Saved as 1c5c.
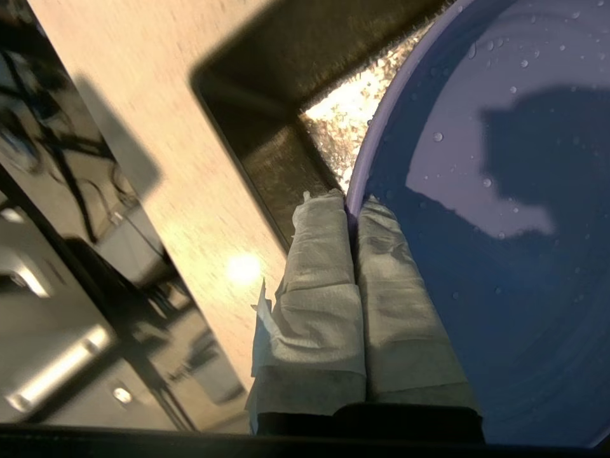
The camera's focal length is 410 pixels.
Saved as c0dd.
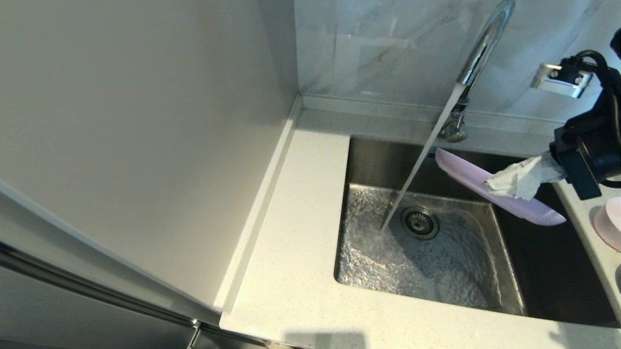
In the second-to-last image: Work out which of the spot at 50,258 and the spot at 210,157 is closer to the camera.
The nearer to the camera, of the spot at 50,258 and the spot at 210,157, is the spot at 210,157.
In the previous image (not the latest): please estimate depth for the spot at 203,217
The distance between the lens and the spot at 203,217 is 351mm.
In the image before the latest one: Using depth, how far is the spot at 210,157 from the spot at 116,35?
The distance of the spot at 210,157 from the spot at 116,35 is about 135mm.
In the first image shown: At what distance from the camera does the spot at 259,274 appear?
From where the picture was taken, the spot at 259,274 is about 347mm away.
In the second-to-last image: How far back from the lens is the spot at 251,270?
From where the picture was taken, the spot at 251,270 is about 348mm away.
